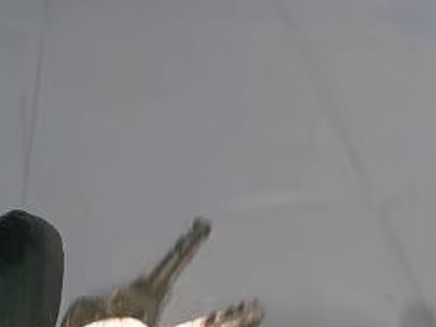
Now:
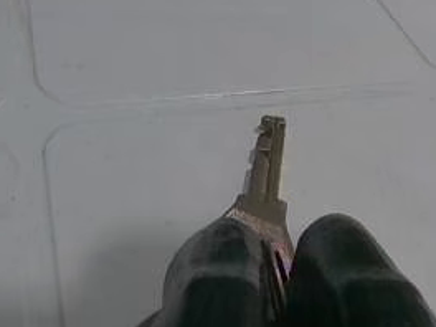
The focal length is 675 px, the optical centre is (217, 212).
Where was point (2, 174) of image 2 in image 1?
out of view
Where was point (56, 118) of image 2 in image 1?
hidden
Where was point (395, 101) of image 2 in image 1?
[322, 211]
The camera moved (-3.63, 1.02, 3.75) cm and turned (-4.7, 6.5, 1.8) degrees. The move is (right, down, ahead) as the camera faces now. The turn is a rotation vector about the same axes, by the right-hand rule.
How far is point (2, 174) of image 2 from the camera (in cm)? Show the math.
In image 1: out of view, so can't triangulate
Depth ≈ 12.1 cm
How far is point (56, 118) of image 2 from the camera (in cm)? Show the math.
In image 1: hidden, so can't triangulate
Depth ≈ 13.5 cm
